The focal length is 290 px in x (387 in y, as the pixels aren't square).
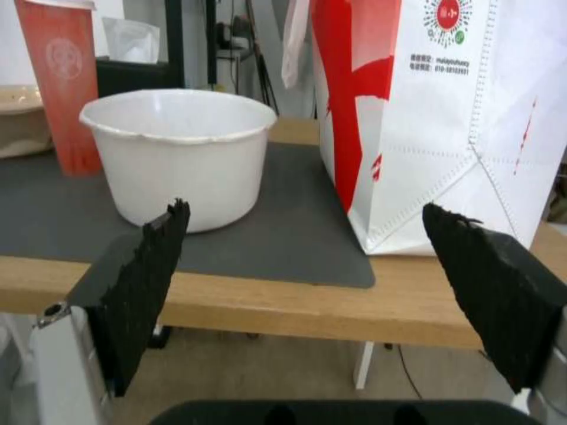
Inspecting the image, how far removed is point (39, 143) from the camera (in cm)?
46.3

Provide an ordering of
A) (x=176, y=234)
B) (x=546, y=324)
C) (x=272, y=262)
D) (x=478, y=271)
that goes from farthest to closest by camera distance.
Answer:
(x=272, y=262) > (x=176, y=234) > (x=478, y=271) > (x=546, y=324)

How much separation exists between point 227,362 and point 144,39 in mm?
930

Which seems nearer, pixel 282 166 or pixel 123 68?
pixel 282 166

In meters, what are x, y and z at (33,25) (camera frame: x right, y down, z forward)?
(-0.313, -0.174, 0.355)

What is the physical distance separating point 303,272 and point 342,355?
1.08m

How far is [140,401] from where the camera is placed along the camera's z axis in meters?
1.03

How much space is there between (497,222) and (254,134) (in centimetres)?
27.0

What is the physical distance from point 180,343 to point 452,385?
3.734 feet

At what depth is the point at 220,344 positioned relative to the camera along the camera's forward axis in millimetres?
1247

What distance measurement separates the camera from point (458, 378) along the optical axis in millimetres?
1183

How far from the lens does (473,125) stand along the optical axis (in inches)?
10.90

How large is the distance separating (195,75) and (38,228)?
1133mm

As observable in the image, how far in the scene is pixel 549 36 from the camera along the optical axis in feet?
0.85

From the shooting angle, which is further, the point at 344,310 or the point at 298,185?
the point at 298,185

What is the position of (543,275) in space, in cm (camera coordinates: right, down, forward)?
(7.3, 1.4, 8.0)

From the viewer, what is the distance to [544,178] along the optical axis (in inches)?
11.53

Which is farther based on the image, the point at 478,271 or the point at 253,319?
the point at 253,319

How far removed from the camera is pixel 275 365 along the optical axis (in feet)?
3.93

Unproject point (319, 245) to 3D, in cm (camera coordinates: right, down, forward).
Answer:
(4.0, 3.0, 33.4)

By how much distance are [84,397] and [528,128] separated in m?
0.37

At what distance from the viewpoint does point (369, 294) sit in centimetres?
27.4

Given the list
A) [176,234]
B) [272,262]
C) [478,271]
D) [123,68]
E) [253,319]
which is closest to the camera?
[478,271]
